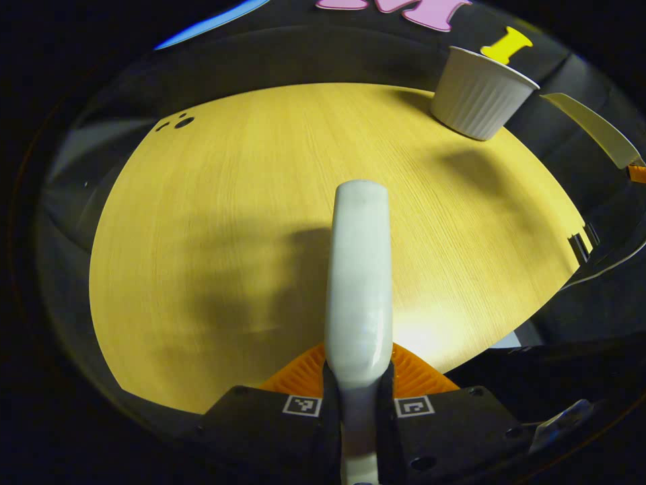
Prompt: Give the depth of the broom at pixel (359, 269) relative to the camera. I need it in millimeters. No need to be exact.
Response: Approx. 98 millimetres.

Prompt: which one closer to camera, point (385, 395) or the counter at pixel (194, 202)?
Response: Point (385, 395).

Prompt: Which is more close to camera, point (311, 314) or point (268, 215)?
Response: Point (311, 314).

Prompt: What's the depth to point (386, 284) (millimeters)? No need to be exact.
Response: Approx. 97 millimetres.

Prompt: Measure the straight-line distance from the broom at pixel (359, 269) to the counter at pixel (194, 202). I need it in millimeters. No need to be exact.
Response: Approx. 241 millimetres.

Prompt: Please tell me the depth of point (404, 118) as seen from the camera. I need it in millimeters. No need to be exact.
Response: Approx. 332 millimetres.

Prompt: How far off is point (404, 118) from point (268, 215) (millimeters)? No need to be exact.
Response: Approx. 337 millimetres.

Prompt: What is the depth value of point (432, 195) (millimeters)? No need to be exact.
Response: Approx. 246 millimetres.

